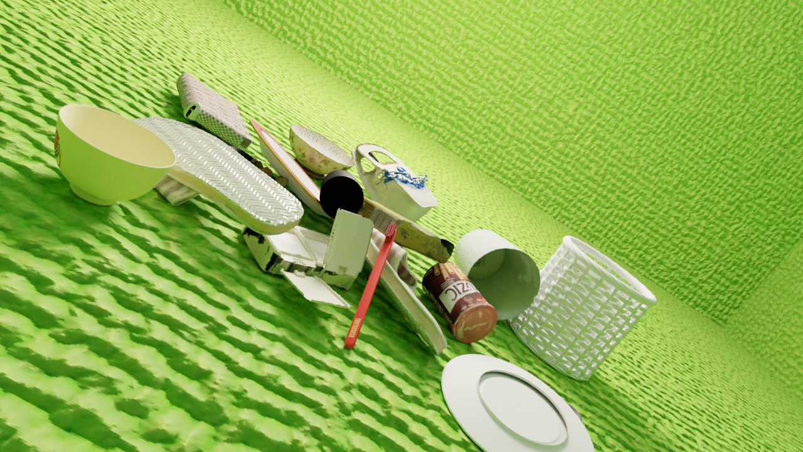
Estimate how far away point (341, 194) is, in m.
0.870
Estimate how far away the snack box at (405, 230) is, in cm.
93.7
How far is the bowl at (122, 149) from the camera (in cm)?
60.9
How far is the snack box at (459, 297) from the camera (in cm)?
88.3
